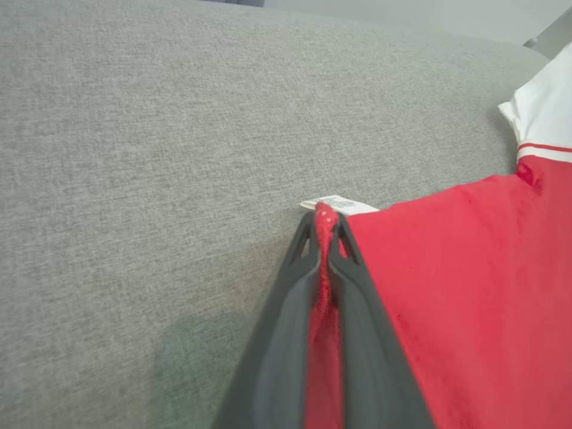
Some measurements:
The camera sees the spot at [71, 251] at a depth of 122 mm.
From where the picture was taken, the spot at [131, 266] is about 126 mm away.
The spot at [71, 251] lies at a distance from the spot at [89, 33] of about 135 mm.
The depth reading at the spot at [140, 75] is 167 mm.
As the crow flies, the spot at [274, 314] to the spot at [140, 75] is 164 mm.
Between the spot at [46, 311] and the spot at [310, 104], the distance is 173 mm.
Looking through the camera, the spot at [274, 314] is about 65 mm away.
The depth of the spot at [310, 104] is 193 mm.
